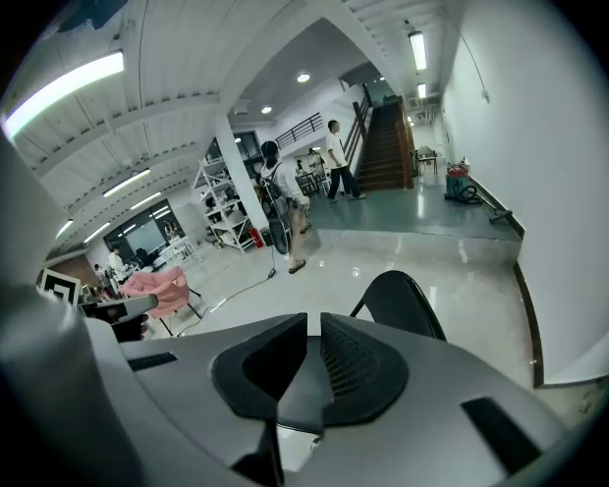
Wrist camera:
Would you say pixel (351,109) or pixel (282,184) is farther from the camera? Tell me briefly.
=> Looks like pixel (351,109).
Is pixel (284,312) less than 2 meters from the camera?
=> yes
I want to know how far pixel (400,171) is from the camera. Tell me briefly.
=> Roughly 2.67 meters from the viewpoint.
